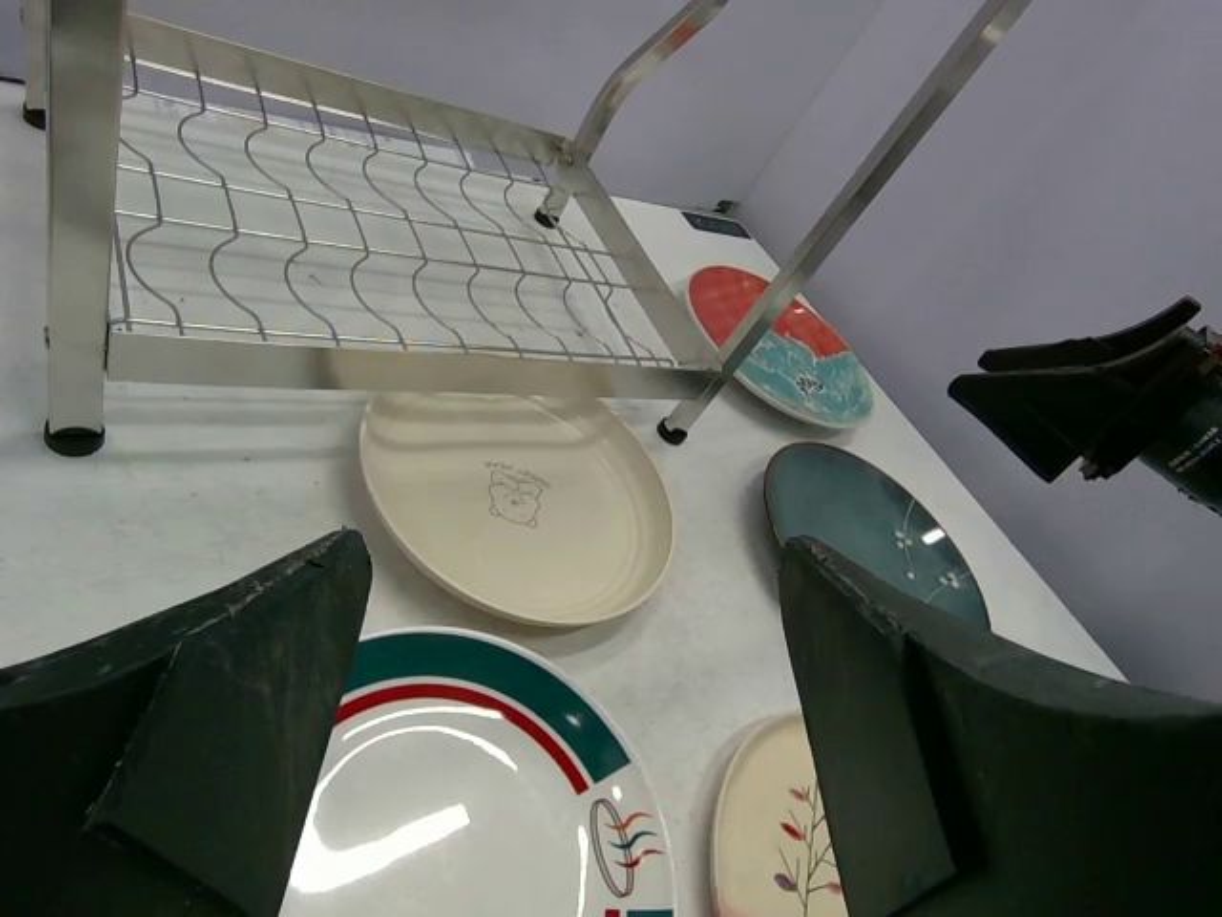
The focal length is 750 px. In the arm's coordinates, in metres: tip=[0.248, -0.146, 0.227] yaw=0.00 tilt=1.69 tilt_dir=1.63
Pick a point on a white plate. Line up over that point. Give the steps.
White plate: at (770, 830)
Where the gripper would land: (309, 878)
Offset right in the image: about 0.221 m
Offset up in the image: about 0.055 m
Image right, in the arm's axes = (cos(yaw), sin(yaw)) = (cos(0.00), sin(0.00)) = (1.000, 0.000)
Image up, in the arm's axes = (-sin(yaw), cos(yaw)) = (0.000, 1.000)
Move = offset right * image right + offset up * image up = 0.221 * (1.000, 0.000) + 0.055 * (0.000, 1.000) = (0.221, 0.055) m
Target = tip + move = (0.248, -0.146) + (0.221, 0.055) = (0.469, -0.091) m
Distance to move = sqrt(0.221^2 + 0.055^2) = 0.228 m
Lined up before moving (within 0.02 m)? 0.228 >= 0.02, so no
